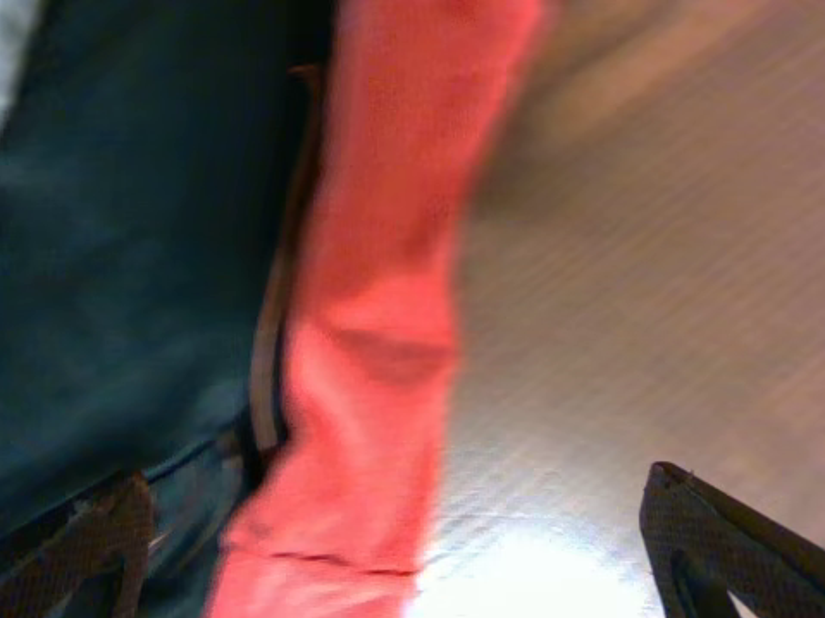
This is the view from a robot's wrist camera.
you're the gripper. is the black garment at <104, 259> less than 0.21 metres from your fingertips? Yes.
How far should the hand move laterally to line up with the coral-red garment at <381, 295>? 0.004 metres left, approximately.
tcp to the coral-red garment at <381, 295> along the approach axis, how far It's 0.095 metres.
